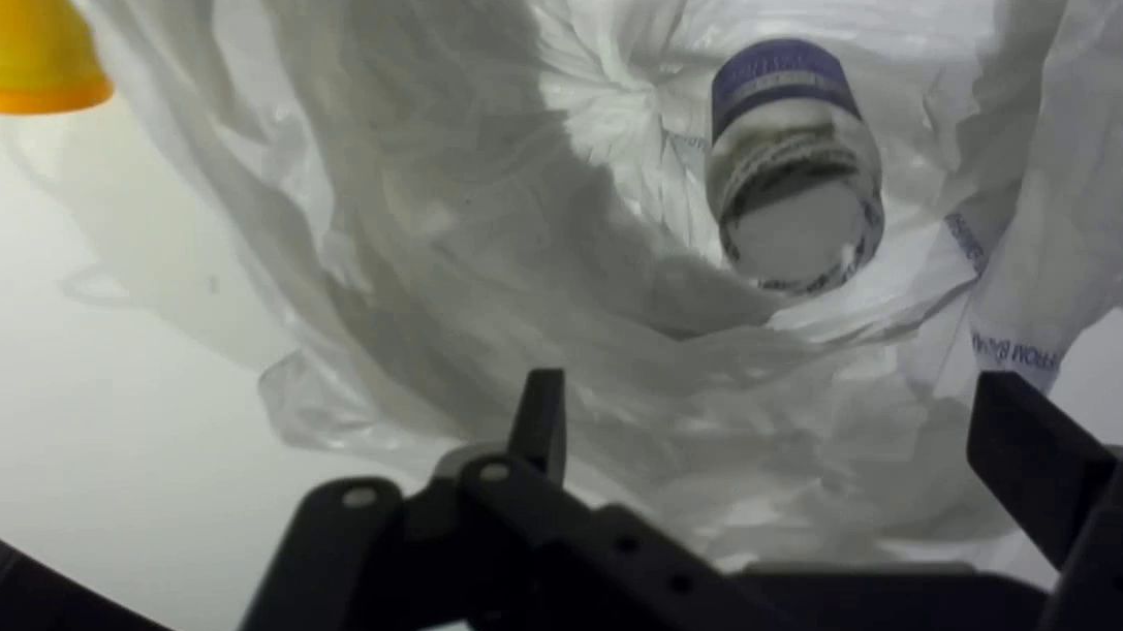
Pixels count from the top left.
[request] If I crop a thin strip at a time from the left side, which of the yellow cup or the white bottle near x=792, y=176 stays in the picture longer?
1) the yellow cup 2) the white bottle
[reply] 2
[request] If the yellow cup got shoved toward the white bottle near x=792, y=176, would it move to the right from the camera's view?
1) yes 2) no
[reply] 1
[request] If y coordinates were measured upward from the bottom edge of the photo, which of the yellow cup or the white bottle near x=792, y=176 would have the larger y?
1) the yellow cup 2) the white bottle
[reply] 1
